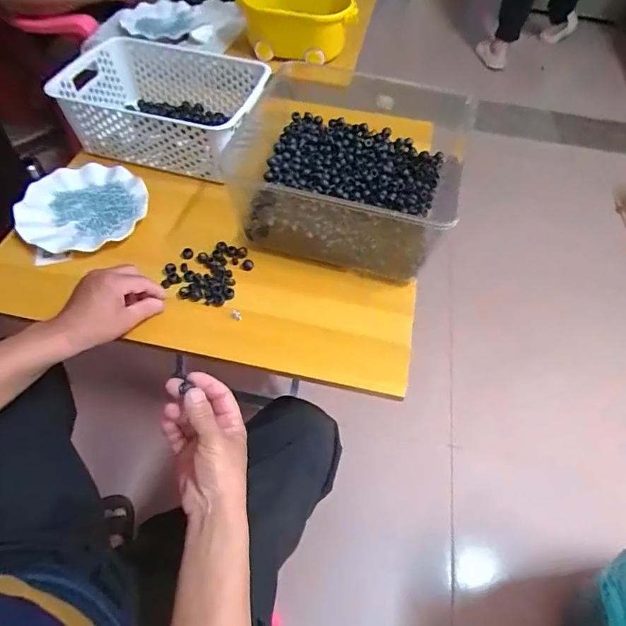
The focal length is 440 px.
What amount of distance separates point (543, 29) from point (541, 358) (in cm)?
176.8

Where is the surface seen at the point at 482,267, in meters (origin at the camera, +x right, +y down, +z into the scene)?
(0.491, -0.132, 1.282)

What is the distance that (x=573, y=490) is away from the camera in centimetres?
115.0

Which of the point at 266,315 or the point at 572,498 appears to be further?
the point at 572,498

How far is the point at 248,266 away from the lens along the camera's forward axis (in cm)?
62.6

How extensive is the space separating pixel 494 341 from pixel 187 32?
1122mm

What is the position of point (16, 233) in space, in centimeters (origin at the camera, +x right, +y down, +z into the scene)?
(-40.9, -11.0, 61.2)

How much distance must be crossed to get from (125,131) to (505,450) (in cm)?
119.7

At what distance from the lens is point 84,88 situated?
0.748 meters

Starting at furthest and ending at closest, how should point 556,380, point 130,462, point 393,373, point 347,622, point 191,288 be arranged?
point 556,380 → point 130,462 → point 347,622 → point 191,288 → point 393,373

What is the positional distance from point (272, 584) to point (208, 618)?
156 mm

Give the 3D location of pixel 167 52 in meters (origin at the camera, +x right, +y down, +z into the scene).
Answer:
(-0.242, -0.433, 0.738)

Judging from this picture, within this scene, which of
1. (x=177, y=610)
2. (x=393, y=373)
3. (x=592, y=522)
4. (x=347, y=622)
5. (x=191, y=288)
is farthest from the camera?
(x=592, y=522)

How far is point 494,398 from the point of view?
1.293 meters

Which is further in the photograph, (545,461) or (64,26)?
(545,461)

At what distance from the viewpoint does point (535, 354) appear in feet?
4.144

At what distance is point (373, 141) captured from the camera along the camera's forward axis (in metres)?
0.725

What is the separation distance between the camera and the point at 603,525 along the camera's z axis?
108.9 centimetres

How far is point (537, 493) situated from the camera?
1.185 meters

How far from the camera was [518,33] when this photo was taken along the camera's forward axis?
6.655ft

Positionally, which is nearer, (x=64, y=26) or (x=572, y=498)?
(x=64, y=26)

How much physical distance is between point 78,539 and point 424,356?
100.7cm

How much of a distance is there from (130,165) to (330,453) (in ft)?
1.832
